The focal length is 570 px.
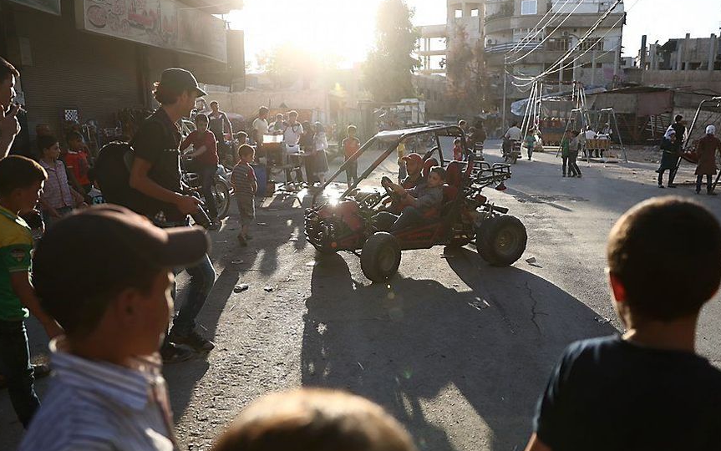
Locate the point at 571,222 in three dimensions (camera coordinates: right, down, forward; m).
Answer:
(3.83, -0.05, 10.24)

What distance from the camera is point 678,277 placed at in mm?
1363

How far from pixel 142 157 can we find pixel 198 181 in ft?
21.5

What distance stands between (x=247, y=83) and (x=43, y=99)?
1602 inches

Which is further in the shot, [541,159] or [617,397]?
[541,159]

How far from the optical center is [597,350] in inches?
56.9

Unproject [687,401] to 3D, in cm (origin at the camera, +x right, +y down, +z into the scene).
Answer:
(75, 40, 128)

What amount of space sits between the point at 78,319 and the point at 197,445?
7.50 ft

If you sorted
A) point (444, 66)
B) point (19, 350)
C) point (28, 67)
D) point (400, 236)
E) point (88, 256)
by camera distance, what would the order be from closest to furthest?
1. point (88, 256)
2. point (19, 350)
3. point (400, 236)
4. point (28, 67)
5. point (444, 66)

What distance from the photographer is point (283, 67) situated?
6060 centimetres

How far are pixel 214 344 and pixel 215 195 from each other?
21.4ft

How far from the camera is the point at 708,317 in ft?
17.2

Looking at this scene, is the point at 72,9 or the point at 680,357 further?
the point at 72,9

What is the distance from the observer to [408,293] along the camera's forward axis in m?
6.14

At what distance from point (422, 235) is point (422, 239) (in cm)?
4

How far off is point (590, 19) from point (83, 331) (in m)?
76.2

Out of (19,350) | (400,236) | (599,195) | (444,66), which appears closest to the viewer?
(19,350)

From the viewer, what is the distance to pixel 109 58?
15.0 metres

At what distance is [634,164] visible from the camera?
2360 centimetres

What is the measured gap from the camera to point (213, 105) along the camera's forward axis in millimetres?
14063

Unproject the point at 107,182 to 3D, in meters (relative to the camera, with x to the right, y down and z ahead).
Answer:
(-1.71, -0.29, 3.91)

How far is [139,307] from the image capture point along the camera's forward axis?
1255mm
